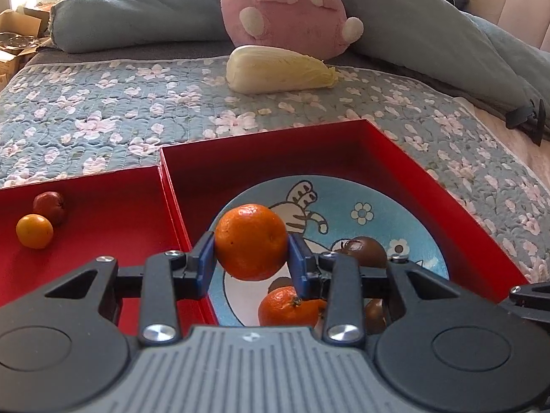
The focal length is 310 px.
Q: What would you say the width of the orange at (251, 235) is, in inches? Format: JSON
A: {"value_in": 1.3}
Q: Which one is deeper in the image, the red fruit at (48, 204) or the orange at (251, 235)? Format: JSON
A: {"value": "red fruit"}
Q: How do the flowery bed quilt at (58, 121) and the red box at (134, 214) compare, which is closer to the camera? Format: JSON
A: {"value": "red box"}
